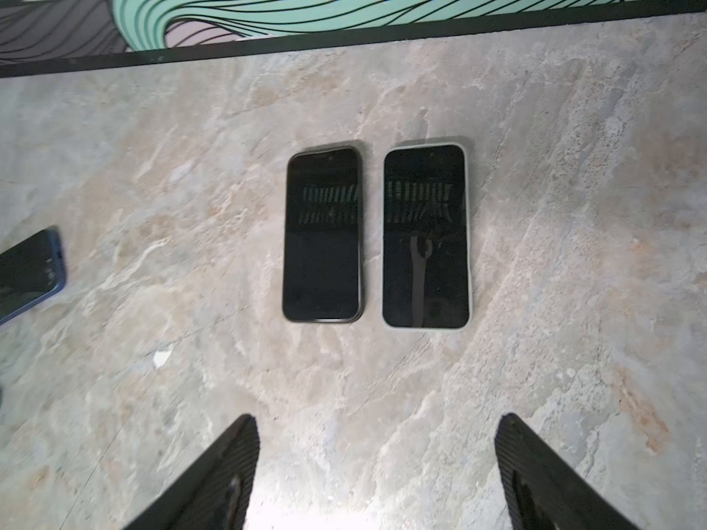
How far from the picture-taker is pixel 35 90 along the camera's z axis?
1.368 feet

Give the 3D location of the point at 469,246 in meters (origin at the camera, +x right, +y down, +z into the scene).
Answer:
(0.095, -0.014, 0.235)

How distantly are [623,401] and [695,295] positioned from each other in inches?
3.52

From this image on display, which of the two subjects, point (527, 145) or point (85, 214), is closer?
point (527, 145)

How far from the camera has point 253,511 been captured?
0.851ft

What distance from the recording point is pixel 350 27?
1.044ft

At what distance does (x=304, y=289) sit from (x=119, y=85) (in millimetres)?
346

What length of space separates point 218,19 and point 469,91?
0.295 metres

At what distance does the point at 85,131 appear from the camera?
1.255ft

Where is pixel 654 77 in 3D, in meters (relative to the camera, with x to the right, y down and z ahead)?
(0.248, -0.146, 0.226)

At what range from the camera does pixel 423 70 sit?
0.922 ft

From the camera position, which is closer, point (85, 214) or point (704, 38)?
point (704, 38)

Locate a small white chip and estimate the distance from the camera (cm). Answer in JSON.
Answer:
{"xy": [162, 357], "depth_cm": 30.6}

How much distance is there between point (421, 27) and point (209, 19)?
9.57 inches

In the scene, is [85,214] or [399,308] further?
[85,214]

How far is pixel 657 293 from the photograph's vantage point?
8.04 inches

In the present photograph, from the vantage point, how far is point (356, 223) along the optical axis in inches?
10.35

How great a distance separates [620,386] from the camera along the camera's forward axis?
202 mm
